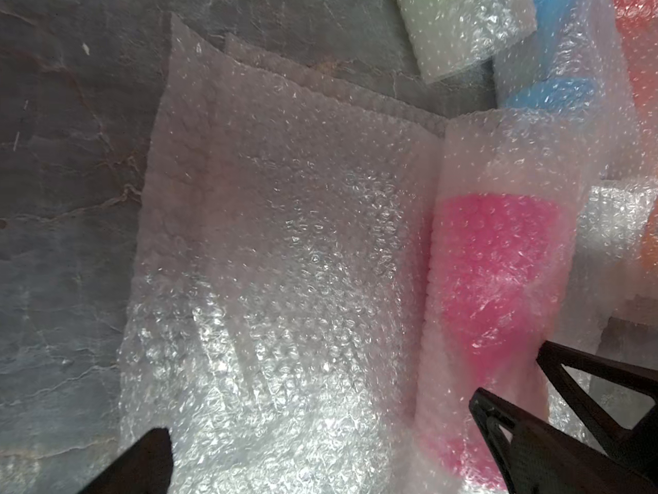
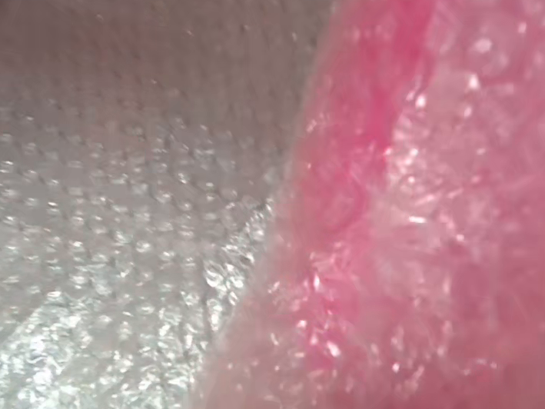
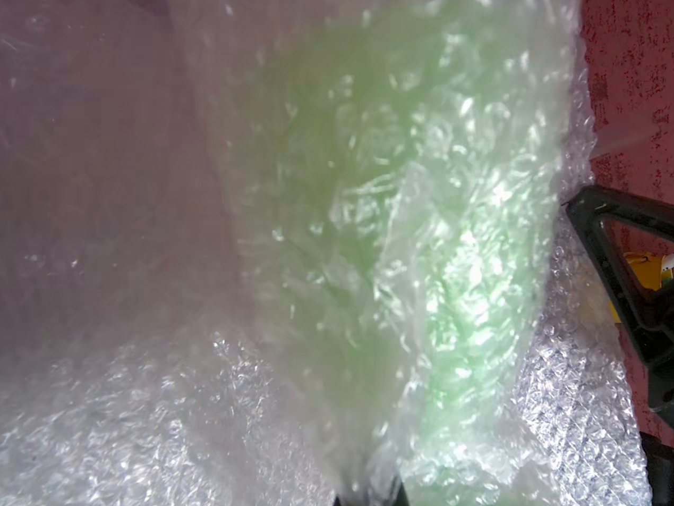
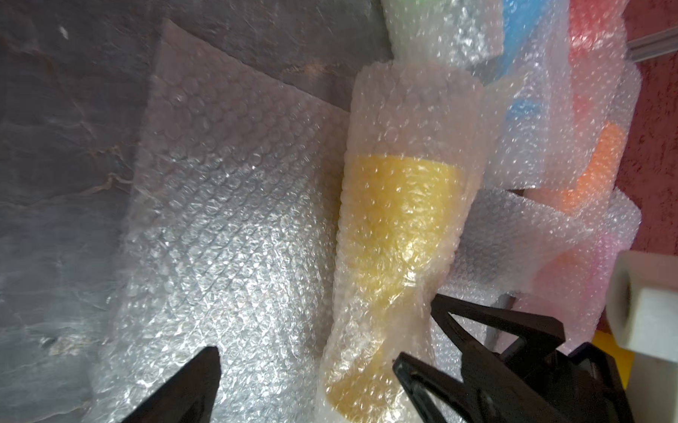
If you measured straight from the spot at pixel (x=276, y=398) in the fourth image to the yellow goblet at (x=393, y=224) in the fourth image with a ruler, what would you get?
The distance is about 16.4 cm.

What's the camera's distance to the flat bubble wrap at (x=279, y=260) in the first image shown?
The flat bubble wrap at (x=279, y=260) in the first image shown sits about 22.9 cm away.

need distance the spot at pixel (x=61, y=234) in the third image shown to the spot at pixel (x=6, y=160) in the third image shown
Best guess: 2.7 cm.

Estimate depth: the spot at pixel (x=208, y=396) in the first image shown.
Around 20.8 cm.

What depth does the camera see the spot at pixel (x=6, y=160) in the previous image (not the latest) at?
The depth is 13.4 cm.

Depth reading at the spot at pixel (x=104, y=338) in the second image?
I'd estimate 19.4 cm.

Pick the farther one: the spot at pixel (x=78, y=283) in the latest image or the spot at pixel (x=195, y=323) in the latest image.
The spot at pixel (x=195, y=323) in the latest image lies farther out.

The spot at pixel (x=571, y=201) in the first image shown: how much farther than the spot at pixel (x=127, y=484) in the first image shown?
Depth difference is 13.9 cm.

